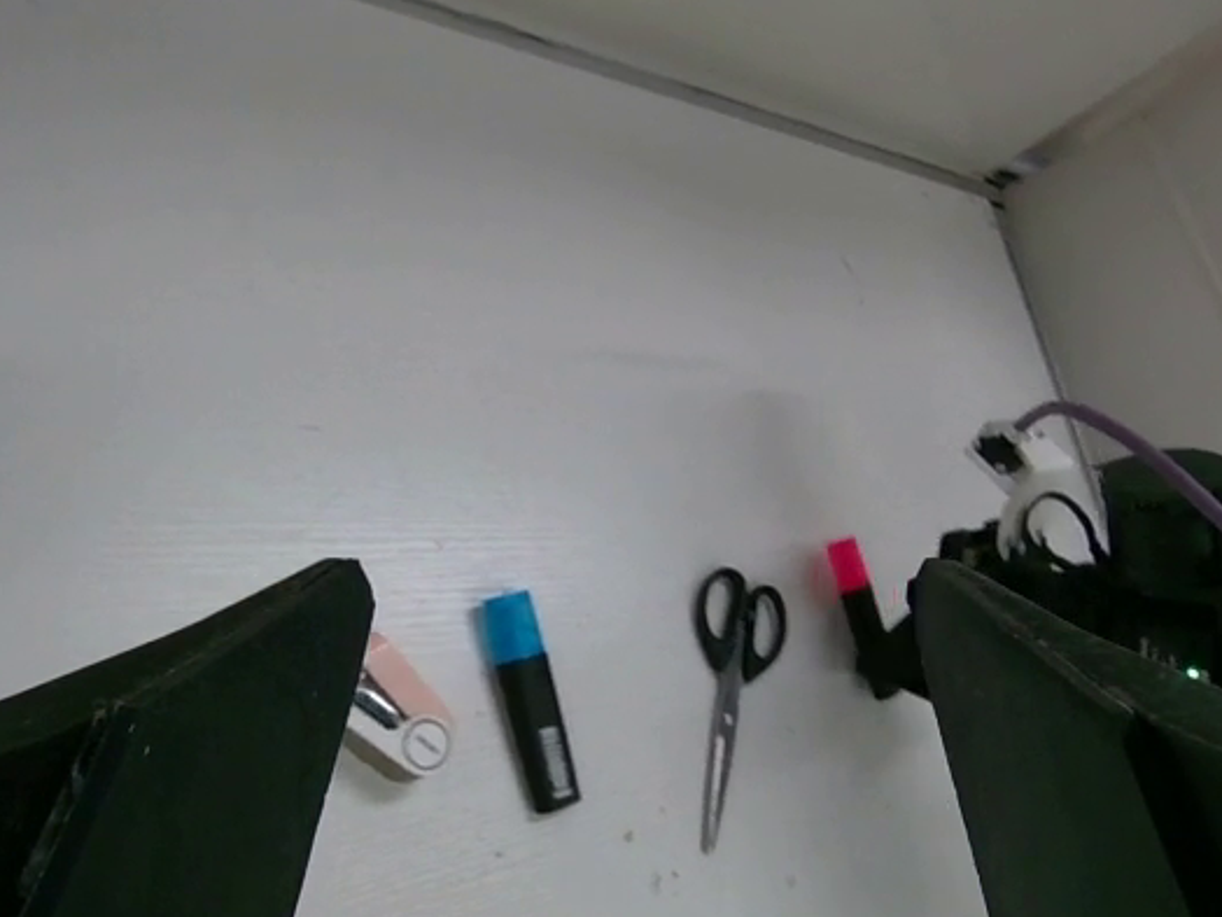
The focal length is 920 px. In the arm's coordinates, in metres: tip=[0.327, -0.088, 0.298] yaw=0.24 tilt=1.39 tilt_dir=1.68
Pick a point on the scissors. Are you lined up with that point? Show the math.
Scissors: at (733, 652)
Spot straight below the gripper: (243, 783)
Offset right in the picture ≈ 0.247 m
Offset up in the picture ≈ 0.090 m
Picture right, in the arm's axes = (cos(yaw), sin(yaw)) = (cos(0.24), sin(0.24)) = (0.971, 0.238)
Picture up, in the arm's axes = (-sin(yaw), cos(yaw)) = (-0.238, 0.971)
Move = offset right × picture right + offset up × picture up = 0.247 × (0.971, 0.238) + 0.090 × (-0.238, 0.971) = (0.218, 0.146) m
New position = tip + move = (0.327, -0.088) + (0.218, 0.146) = (0.545, 0.058) m
Distance to move = √(0.218² + 0.146²) = 0.262 m
Lined up (within 0.02 m)? 0.262 ≥ 0.02, so no
